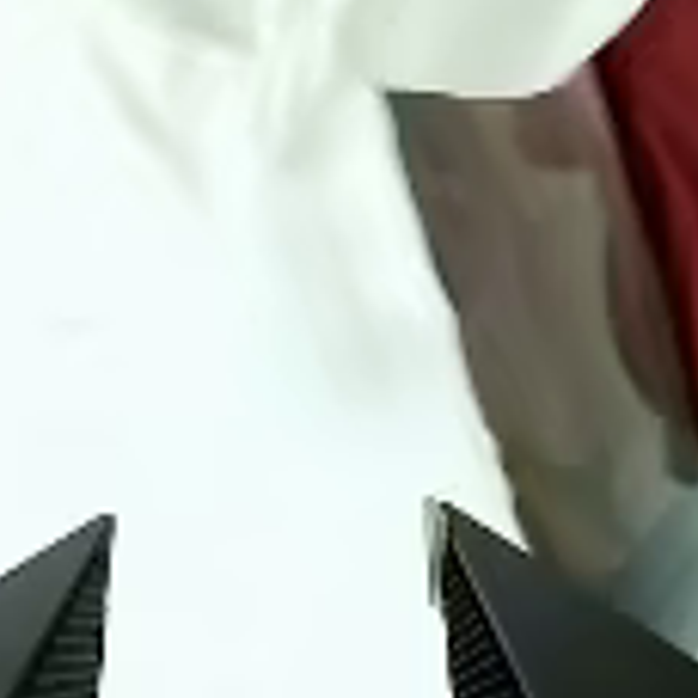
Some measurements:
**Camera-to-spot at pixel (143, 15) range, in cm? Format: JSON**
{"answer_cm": 47.7}

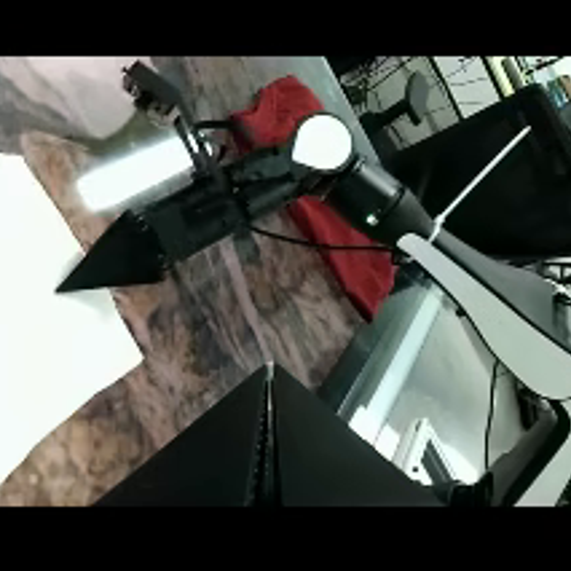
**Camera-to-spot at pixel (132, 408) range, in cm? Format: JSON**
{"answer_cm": 54.9}

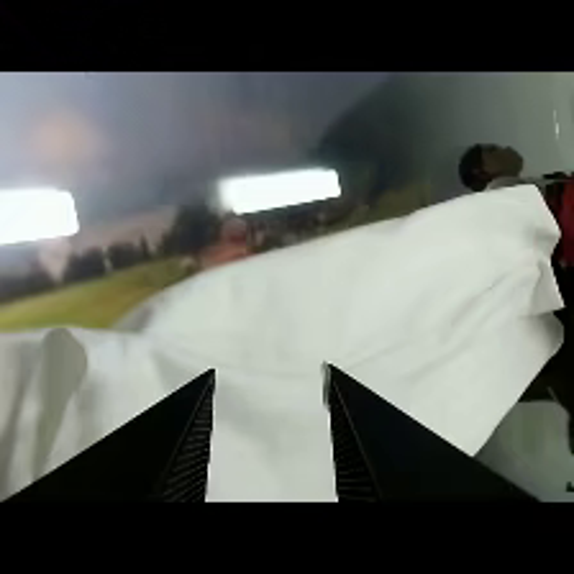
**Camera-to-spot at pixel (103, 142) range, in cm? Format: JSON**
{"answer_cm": 26.3}

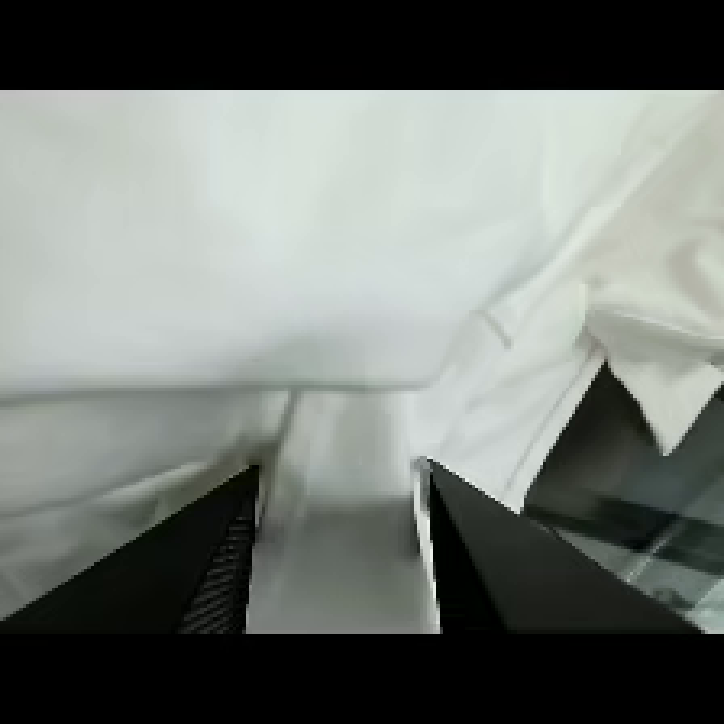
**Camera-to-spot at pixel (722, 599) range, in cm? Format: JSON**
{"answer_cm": 34.5}

